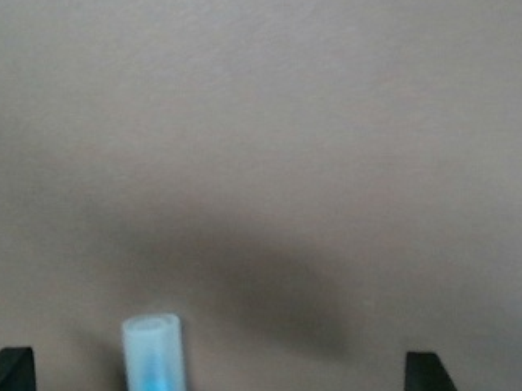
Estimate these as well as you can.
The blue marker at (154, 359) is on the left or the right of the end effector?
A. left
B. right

A. left

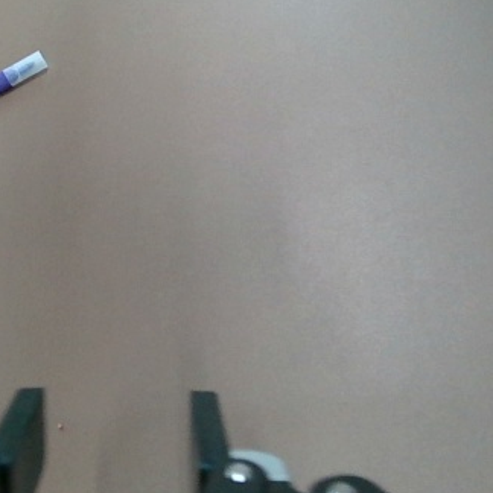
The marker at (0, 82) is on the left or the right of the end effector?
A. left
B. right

A. left

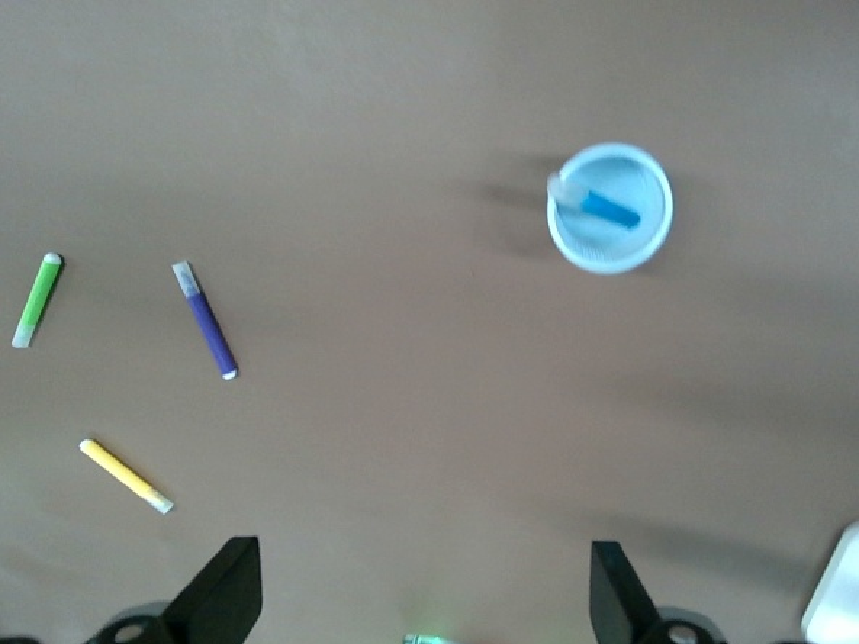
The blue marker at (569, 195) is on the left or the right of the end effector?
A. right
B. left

A. right

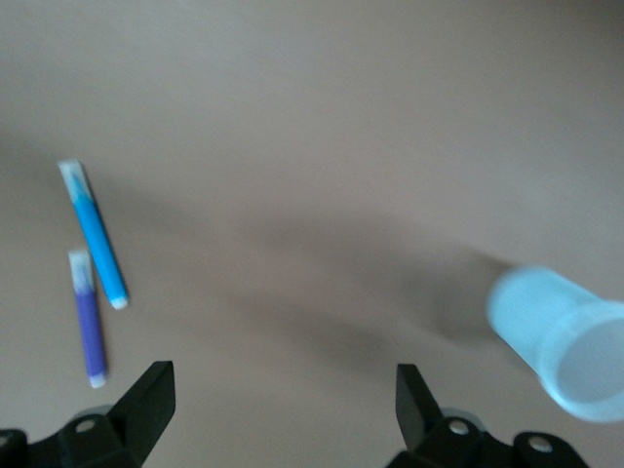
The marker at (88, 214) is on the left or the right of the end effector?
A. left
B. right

A. left

